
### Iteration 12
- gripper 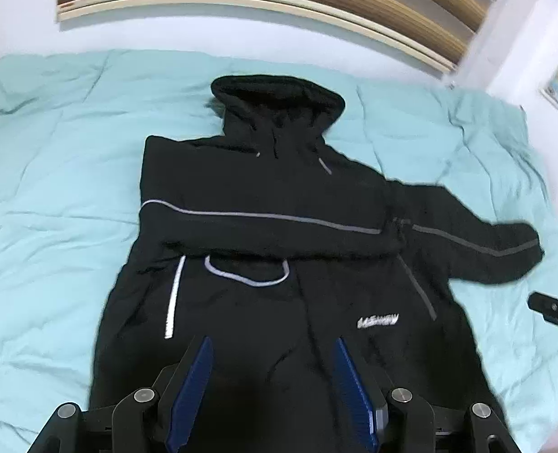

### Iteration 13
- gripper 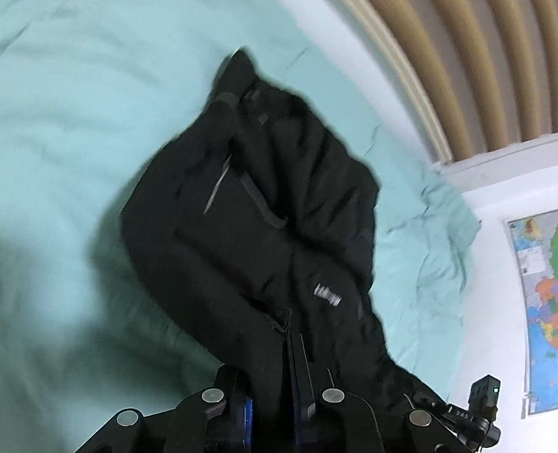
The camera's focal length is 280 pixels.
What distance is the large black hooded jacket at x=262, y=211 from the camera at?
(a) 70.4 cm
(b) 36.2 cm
b
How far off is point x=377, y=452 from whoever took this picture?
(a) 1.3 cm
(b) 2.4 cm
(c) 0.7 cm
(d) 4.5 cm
d
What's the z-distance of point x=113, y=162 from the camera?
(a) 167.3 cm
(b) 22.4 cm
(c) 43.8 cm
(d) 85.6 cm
b
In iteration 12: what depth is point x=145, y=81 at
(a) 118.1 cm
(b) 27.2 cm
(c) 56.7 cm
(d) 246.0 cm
c
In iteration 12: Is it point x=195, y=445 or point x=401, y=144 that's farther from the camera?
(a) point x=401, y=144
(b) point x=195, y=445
a
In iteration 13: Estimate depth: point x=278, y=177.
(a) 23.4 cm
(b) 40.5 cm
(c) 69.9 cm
b
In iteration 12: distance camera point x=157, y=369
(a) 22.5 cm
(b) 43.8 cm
a
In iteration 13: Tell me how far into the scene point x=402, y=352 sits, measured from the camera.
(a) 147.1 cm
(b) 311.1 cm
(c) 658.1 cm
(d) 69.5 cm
d
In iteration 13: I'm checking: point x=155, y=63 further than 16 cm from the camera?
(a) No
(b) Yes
b
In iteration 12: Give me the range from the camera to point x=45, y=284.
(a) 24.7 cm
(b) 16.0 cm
a
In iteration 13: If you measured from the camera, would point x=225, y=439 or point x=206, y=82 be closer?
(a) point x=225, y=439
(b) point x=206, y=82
a
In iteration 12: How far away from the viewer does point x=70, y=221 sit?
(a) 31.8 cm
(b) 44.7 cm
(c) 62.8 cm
a
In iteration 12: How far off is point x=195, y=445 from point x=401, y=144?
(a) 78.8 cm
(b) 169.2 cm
a
